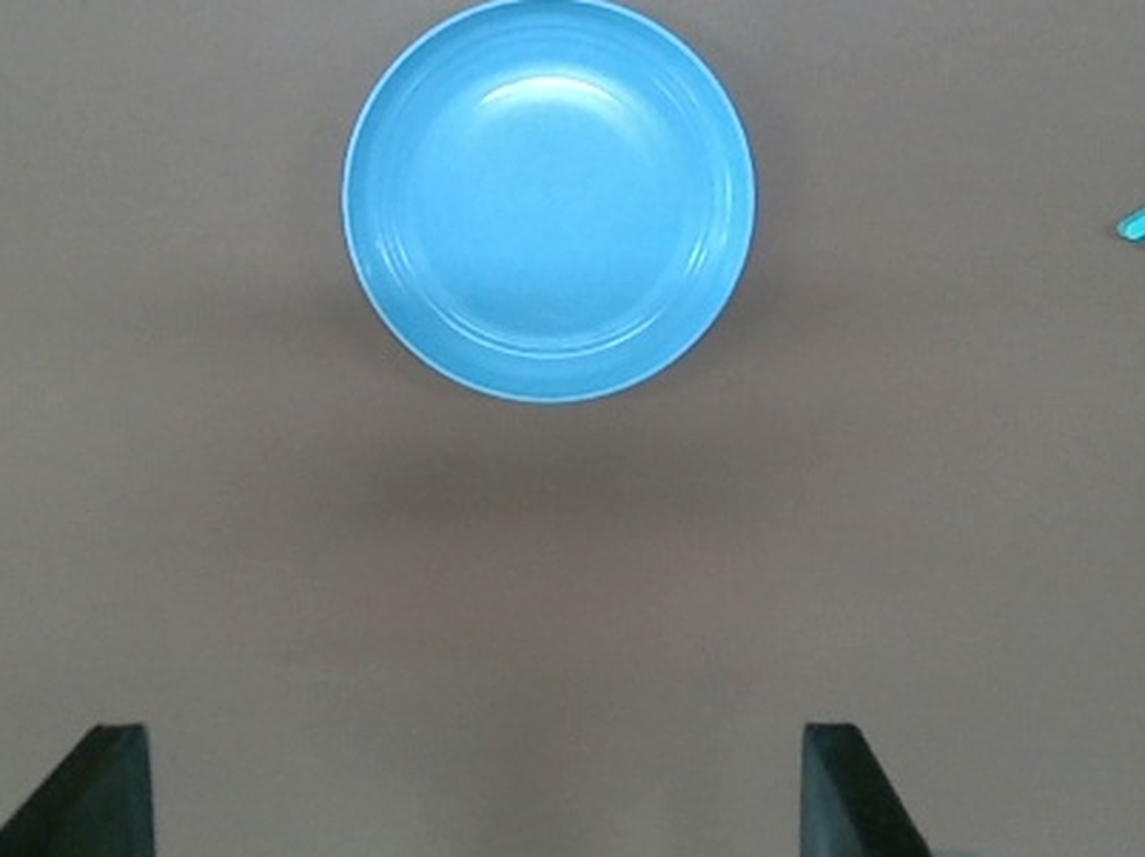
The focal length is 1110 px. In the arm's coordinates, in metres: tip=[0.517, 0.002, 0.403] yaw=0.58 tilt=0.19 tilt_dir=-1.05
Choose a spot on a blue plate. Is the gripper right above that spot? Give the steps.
Blue plate: pixel (551, 183)
Spot straight below the gripper: (537, 231)
Error right in the image: about 0.007 m
Error up in the image: about 0.024 m
Image right, in the arm's axes = (cos(yaw), sin(yaw)) = (cos(0.58), sin(0.58)) = (0.836, 0.548)
Image up, in the arm's axes = (-sin(yaw), cos(yaw)) = (-0.548, 0.836)
Move = error right * image right + error up * image up = 0.007 * (0.836, 0.548) + 0.024 * (-0.548, 0.836) = (-0.007, 0.024) m
New position = tip + move = (0.517, 0.002) + (-0.007, 0.024) = (0.510, 0.026) m
Length of the move = sqrt((-0.007)^2 + 0.024^2) = 0.025 m
Lined up (within 0.02 m)? 0.025 >= 0.02, so no
